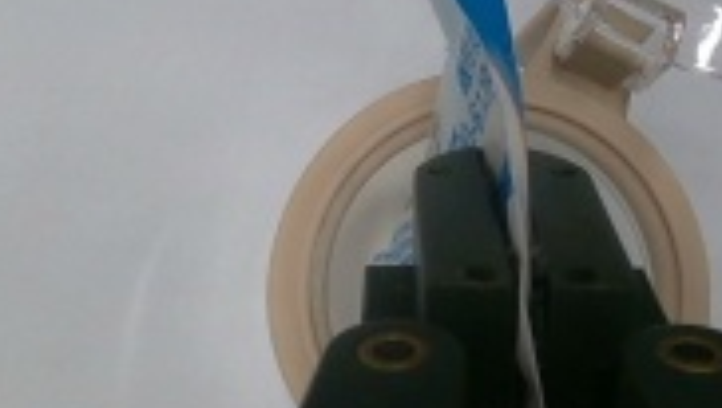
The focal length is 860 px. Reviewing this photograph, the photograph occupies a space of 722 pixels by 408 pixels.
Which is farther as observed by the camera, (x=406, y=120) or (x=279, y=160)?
(x=279, y=160)

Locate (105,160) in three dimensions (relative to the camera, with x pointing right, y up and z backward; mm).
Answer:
(-68, 11, -239)

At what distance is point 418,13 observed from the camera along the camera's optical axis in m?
0.253

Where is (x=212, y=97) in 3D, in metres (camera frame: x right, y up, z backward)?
(-0.040, 0.029, -0.244)

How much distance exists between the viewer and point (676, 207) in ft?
0.504

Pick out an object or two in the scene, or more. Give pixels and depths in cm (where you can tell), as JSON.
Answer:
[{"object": "white-and-blue pouch", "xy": [470, 45]}, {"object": "jar", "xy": [656, 188], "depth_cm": 15.4}]

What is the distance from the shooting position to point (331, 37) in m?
0.250

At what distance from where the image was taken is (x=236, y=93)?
245 millimetres

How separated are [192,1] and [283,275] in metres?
0.125

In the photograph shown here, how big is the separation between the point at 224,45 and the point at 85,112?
0.041 metres

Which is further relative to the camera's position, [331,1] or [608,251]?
[331,1]

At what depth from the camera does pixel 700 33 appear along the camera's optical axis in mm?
138

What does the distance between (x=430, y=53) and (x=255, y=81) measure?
0.051 m

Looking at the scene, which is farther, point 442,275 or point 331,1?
point 331,1

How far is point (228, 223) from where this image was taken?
0.239 m

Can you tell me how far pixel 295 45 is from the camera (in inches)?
9.77

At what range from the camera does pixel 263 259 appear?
0.783 feet

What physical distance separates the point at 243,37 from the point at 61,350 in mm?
98
